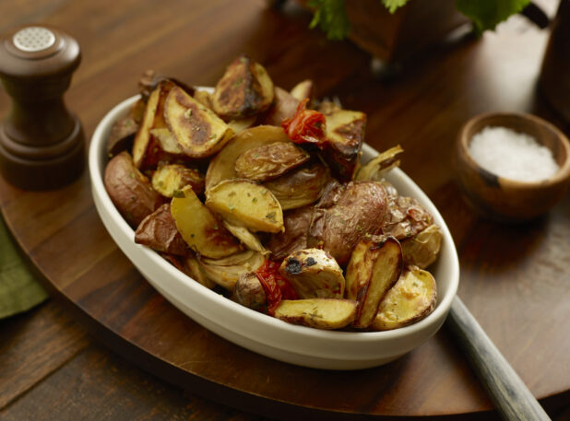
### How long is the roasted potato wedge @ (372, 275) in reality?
Approximately 0.061 m.

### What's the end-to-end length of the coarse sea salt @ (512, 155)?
Approximately 0.074 m.

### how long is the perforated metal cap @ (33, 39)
Approximately 0.031 m.

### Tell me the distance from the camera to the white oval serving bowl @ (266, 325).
Approximately 0.649 m.

